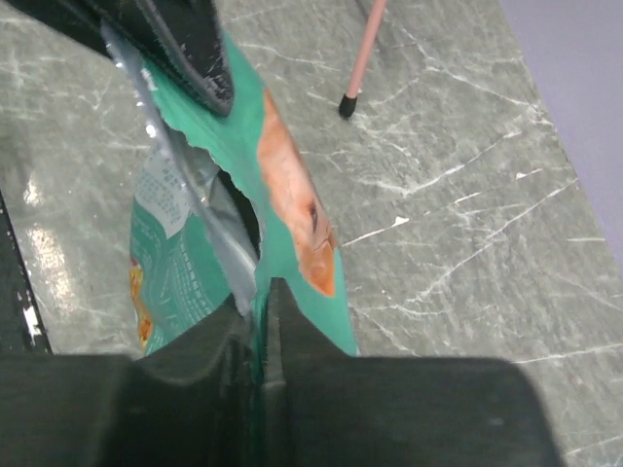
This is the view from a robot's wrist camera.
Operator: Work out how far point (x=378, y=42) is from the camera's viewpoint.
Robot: Looks like 571 mm.
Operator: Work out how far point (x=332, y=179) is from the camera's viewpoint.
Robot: Looks like 521 mm.
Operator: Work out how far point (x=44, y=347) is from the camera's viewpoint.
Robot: Looks like 404 mm.
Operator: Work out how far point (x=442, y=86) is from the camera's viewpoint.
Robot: Looks like 588 mm.
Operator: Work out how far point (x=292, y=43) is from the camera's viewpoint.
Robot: Looks like 536 mm.
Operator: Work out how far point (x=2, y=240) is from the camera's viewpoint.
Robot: Looks like 408 mm.
